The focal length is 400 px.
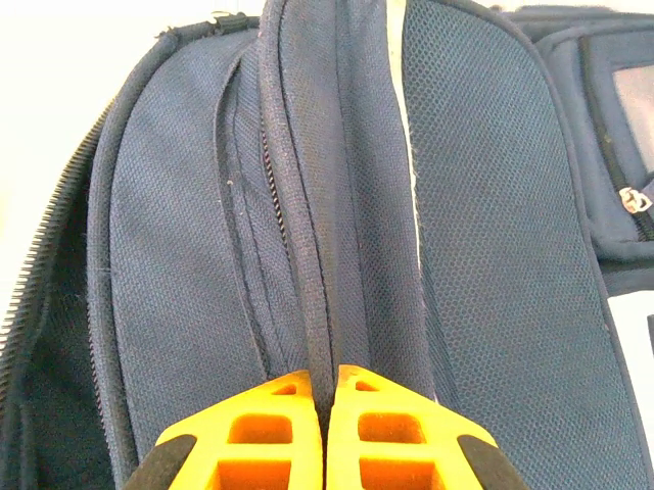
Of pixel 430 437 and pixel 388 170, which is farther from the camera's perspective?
pixel 388 170

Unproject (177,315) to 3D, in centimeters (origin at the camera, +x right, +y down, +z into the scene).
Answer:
(-4.1, 1.9, 10.7)

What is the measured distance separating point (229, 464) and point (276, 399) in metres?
0.017

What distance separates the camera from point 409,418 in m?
0.070

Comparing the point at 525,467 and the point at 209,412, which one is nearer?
the point at 209,412

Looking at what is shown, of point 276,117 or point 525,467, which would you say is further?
point 525,467

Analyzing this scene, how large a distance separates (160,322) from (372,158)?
73 millimetres

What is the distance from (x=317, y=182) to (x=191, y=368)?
2.36 inches

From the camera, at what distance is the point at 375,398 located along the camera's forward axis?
7.5 centimetres

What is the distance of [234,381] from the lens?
0.351ft

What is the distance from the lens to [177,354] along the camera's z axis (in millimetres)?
105

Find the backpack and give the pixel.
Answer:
[491,225]

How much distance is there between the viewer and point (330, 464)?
2.21 inches

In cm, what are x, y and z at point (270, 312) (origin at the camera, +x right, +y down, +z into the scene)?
(-1.6, 1.9, 10.8)

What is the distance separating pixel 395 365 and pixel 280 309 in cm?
3.5

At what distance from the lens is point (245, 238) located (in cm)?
11.3

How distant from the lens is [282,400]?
7.4 cm

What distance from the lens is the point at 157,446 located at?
60 mm
